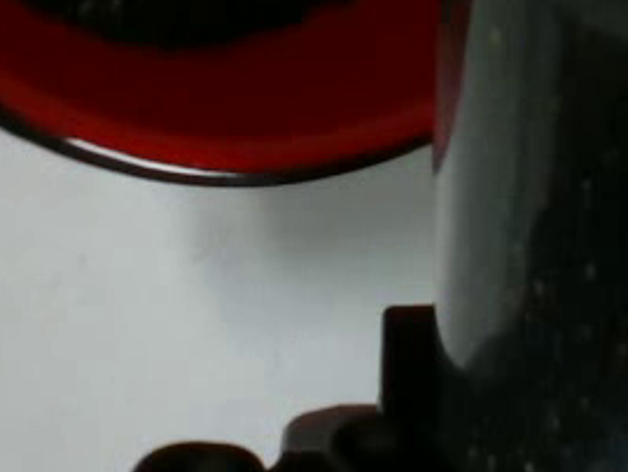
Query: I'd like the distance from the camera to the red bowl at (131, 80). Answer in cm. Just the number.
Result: 25.8
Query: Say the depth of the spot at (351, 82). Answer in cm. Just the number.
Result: 26.8
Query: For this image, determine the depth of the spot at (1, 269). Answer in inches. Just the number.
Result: 12.3
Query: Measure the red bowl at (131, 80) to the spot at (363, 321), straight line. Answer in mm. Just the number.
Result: 107
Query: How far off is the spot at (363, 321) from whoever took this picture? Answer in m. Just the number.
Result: 0.343
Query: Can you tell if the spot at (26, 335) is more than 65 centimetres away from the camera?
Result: no
